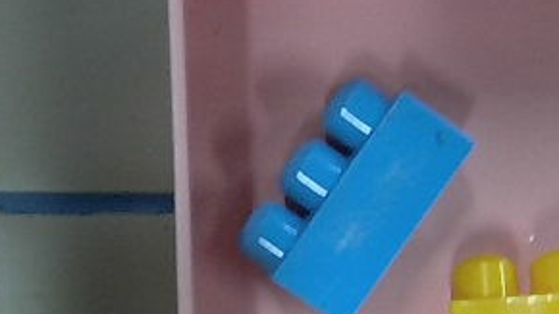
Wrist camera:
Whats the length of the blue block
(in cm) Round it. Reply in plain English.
The physical length of the blue block comes to roughly 9 cm.
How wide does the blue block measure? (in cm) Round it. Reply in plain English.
To grasp the blue block, the gripper must open about 6 cm.
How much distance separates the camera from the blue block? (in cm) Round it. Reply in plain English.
From where the picture was taken, the blue block is about 37 cm away.
